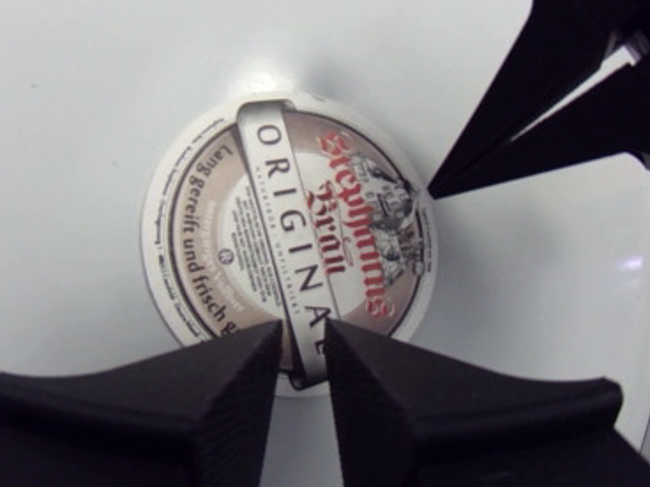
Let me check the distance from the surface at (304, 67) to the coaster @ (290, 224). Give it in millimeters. About 60 mm apart.
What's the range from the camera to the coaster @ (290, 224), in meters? The coaster @ (290, 224) sits about 0.124 m away.
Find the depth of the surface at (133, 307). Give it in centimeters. Approximately 10.1 cm.
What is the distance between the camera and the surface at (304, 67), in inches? Looks like 5.4 in.
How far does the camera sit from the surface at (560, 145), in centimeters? The depth is 9.2 cm.
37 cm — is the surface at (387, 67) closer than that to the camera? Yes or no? yes
